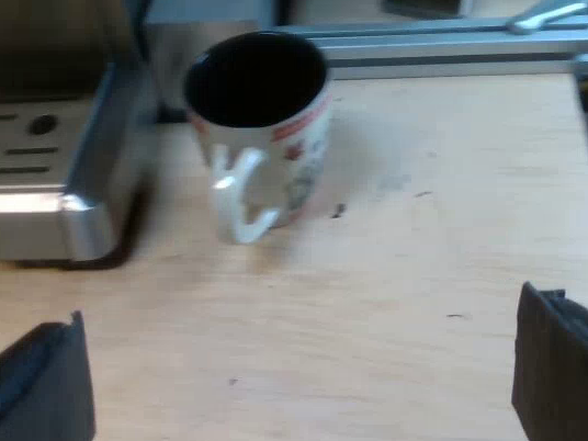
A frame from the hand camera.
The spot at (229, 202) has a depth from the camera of 35.1cm.
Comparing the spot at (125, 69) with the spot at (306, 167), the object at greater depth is the spot at (125, 69).
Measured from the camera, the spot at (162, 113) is 49.9cm away.
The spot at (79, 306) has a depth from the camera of 40.4cm.
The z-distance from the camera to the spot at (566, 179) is 43.8cm.
